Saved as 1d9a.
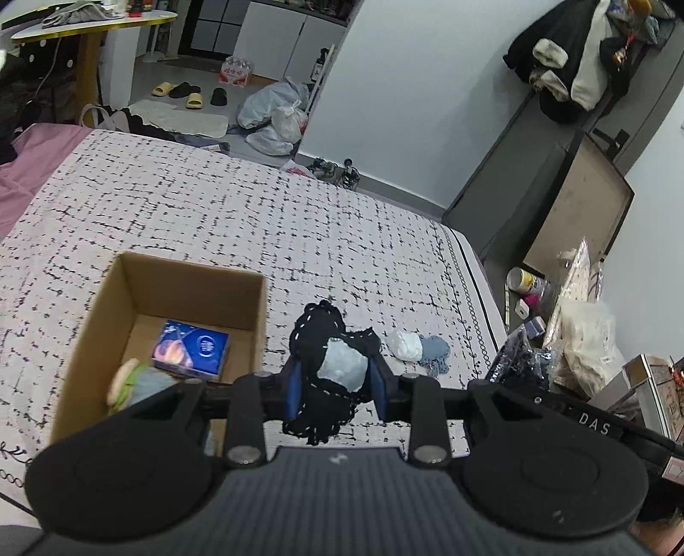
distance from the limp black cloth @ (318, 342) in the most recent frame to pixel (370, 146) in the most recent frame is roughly 1.54 meters
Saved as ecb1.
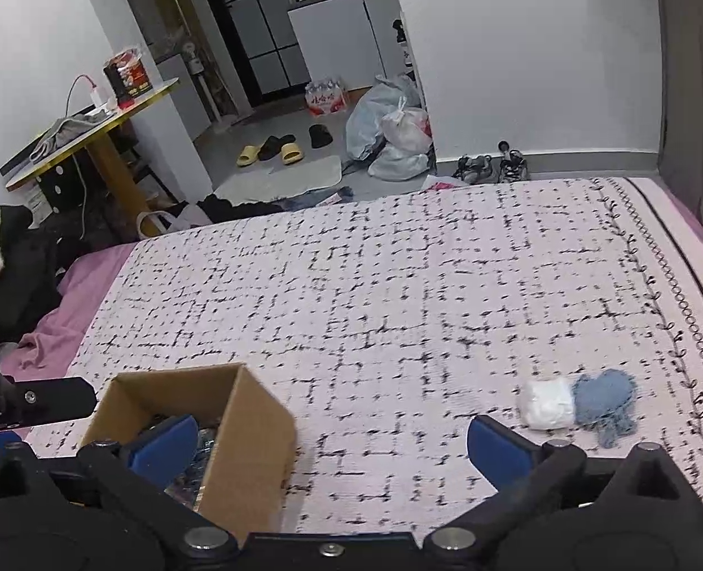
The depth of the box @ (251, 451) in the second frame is 0.26 meters.
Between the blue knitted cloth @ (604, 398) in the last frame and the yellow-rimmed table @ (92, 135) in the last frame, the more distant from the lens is the yellow-rimmed table.
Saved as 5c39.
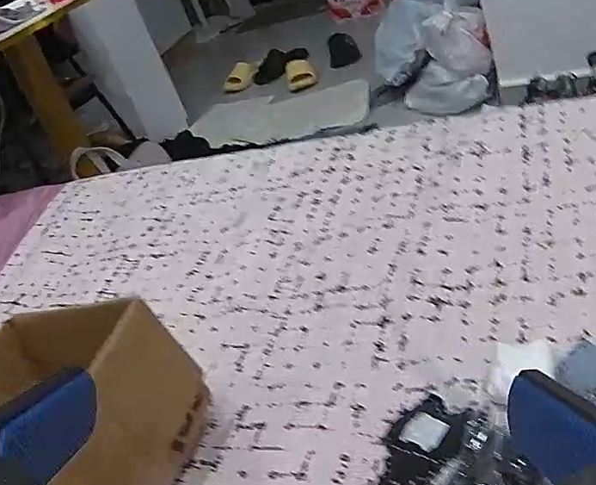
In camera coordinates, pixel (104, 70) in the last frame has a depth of 1.91 meters.
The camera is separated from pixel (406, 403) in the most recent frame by 0.40 meters.
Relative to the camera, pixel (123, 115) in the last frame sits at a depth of 2.01 meters.
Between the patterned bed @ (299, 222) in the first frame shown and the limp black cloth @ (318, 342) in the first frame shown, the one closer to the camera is the limp black cloth.
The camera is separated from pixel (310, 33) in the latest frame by 2.68 meters.
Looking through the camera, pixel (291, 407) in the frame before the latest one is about 0.38 meters away.
